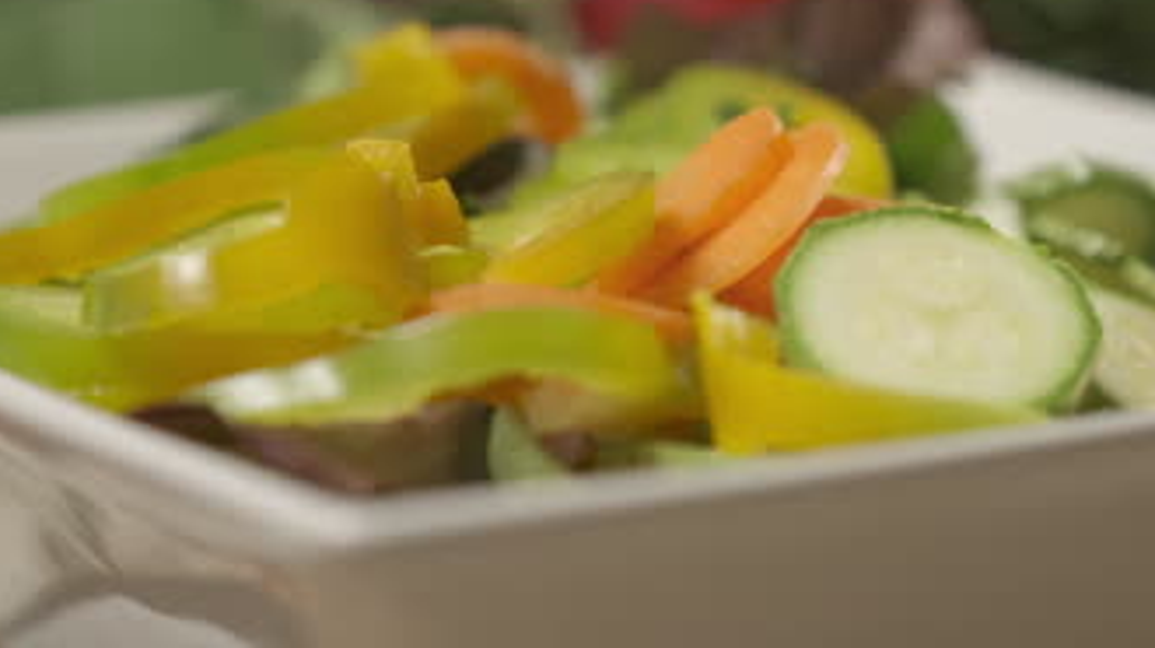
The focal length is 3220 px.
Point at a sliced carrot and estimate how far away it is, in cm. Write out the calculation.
Location: (558, 299)
Edge pixels: (435, 292), (691, 324)
Size in the image = sqrt((691 - 435)**2 + (324 - 292)**2) = 258 px
True size ~ 3.3 cm
Depth = focal length * true size / size in the image = 3220 * 3.3 / 258 = 41.2 cm
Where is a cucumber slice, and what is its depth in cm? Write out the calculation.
Location: (936, 309)
Edge pixels: (782, 274), (1097, 345)
Size in the image = sqrt((1097 - 782)**2 + (345 - 274)**2) = 323 px
True size ~ 4.2 cm
Depth = focal length * true size / size in the image = 3220 * 4.2 / 323 = 41.9 cm
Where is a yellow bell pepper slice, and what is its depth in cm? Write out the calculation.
Location: (456, 366)
Edge pixels: (197, 397), (659, 341)
Size in the image = sqrt((659 - 197)**2 + (397 - 341)**2) = 465 px
True size ~ 5.6 cm
Depth = focal length * true size / size in the image = 3220 * 5.6 / 465 = 38.8 cm
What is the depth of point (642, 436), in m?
0.409
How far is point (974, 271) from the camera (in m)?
0.424
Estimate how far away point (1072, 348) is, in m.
0.414
